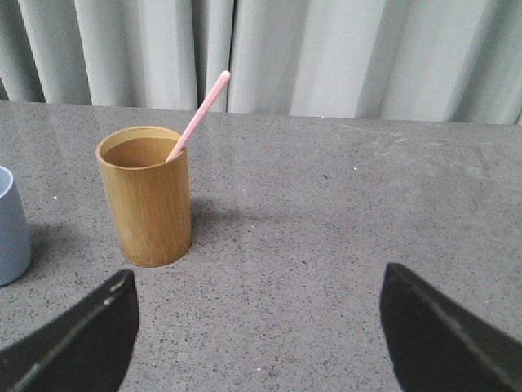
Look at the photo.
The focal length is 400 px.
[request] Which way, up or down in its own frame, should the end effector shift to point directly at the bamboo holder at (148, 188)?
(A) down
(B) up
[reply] A
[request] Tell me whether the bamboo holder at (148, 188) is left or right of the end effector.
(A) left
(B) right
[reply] A
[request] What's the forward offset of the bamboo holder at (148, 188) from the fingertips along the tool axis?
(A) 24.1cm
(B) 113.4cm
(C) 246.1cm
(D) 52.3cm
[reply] A
